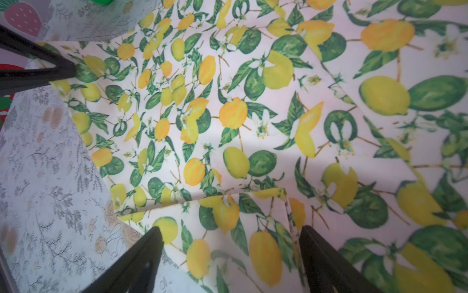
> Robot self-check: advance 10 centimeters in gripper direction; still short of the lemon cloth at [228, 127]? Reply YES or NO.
NO
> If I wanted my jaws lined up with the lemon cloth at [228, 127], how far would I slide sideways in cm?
Left 0.4 centimeters
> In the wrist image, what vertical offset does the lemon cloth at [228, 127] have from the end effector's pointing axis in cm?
Up 3.9 centimeters
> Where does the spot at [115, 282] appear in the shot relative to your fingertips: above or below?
Below
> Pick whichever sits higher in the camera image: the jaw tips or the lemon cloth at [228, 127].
The lemon cloth at [228, 127]
